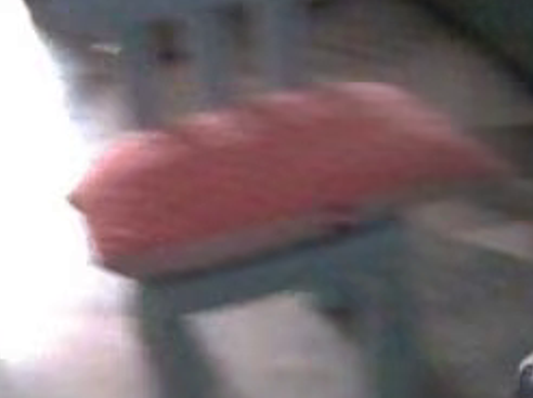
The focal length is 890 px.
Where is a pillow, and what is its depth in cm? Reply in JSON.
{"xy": [276, 171], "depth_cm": 89.3}
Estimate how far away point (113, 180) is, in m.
0.914
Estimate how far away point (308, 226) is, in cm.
87.6
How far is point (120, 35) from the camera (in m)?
1.005
